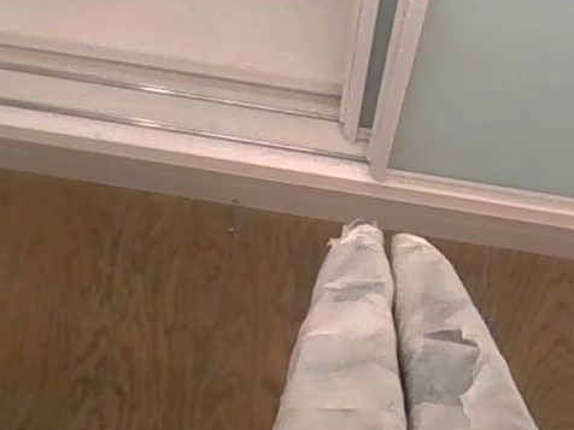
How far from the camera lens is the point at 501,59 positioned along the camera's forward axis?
594 mm

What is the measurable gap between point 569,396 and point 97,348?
464 mm

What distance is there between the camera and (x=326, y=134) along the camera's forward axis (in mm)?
781

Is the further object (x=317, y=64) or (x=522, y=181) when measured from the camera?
(x=317, y=64)

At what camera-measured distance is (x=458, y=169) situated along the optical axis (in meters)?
0.73

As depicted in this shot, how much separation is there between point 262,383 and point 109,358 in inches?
5.88

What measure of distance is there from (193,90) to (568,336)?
45.2 cm

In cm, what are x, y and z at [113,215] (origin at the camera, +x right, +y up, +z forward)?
(-17.7, -0.2, 81.7)

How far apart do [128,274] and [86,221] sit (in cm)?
7.6

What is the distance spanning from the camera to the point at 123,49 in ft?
2.67

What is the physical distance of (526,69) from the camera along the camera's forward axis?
0.60 metres

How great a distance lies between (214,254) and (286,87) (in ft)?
0.61

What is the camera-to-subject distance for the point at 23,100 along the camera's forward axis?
0.79 metres

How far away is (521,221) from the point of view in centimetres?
76.5

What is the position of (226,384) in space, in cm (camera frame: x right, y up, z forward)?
(-5.7, -16.3, 73.5)

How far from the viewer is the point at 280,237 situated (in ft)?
2.66

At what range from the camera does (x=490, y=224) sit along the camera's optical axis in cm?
78.9

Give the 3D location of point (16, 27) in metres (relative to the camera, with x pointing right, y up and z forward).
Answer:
(-0.273, 0.189, 0.823)

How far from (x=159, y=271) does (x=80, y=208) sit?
0.363 ft
